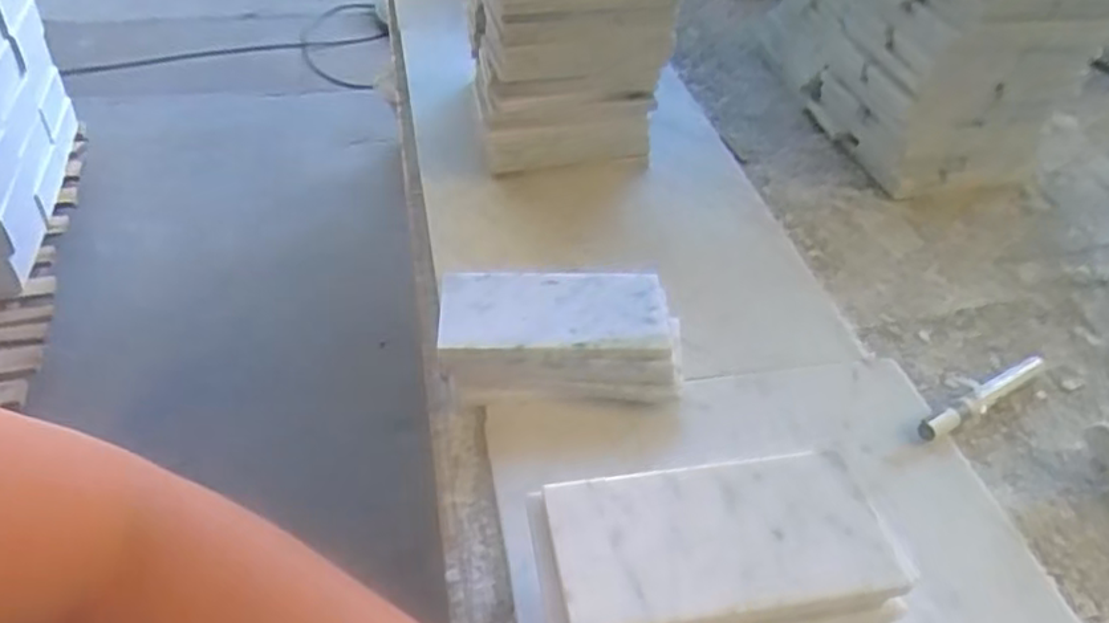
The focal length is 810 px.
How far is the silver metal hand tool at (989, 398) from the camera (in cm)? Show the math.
Edge pixels: (919, 437), (1044, 360)
Physical size parallel to the image plane ≈ 10.0 cm
Size in pixels = √((1044 - 919)² + (437 - 360)²) = 147 px
Depth = focal length · physical size / size in pixels = 810 · 10.0 / 147 = 55.1 cm
